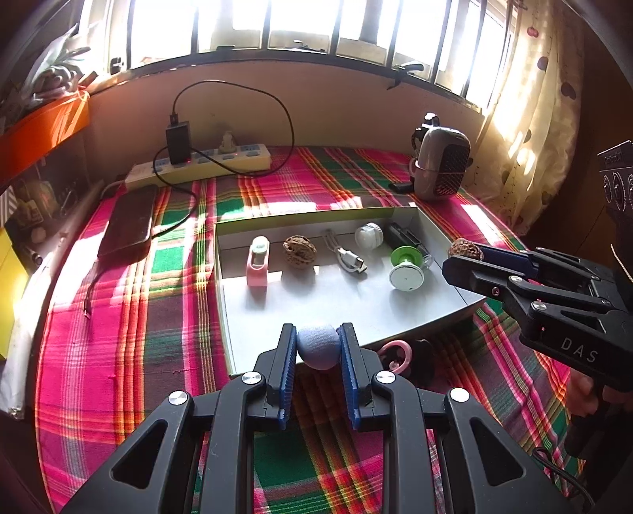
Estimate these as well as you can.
Pixel (363, 317) lies at roughly 0.206 m from the camera.
Checking pixel (270, 161) against pixel (169, 367), the one with less depth is pixel (169, 367).
Depth-wise, of pixel (378, 139) and pixel (142, 175), the nearer is pixel (142, 175).
The distance from the camera to pixel (401, 158) is 0.535 m.
